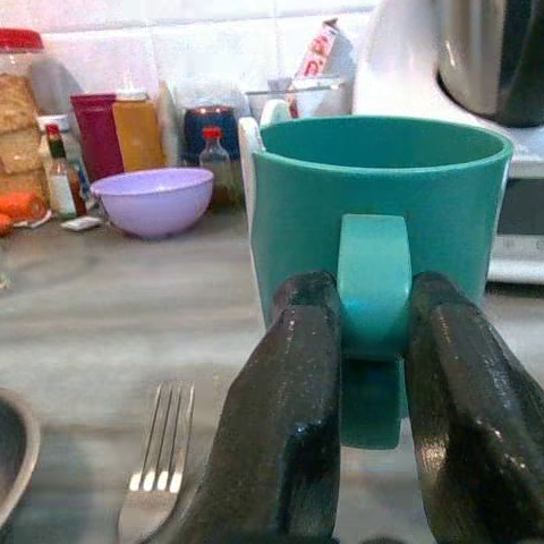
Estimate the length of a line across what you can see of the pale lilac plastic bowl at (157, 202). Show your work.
Actual span ~ 11.6 cm
Opposite edges: (105, 209), (210, 197)
Span in pixels = sqrt((210 - 105)**2 + (209 - 197)**2) = 106 px
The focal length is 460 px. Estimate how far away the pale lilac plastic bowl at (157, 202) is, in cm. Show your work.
Distance = focal length * actual span / span in pixels = 460 * 11.6 / 106 = 50.3 cm
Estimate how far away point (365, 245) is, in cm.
9.9
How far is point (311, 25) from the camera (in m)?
0.63
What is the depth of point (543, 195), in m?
0.37
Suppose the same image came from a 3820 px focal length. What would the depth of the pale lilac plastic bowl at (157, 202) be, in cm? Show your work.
Distance = focal length * actual span / span in pixels = 3820 * 11.6 / 106 = 418.0 cm
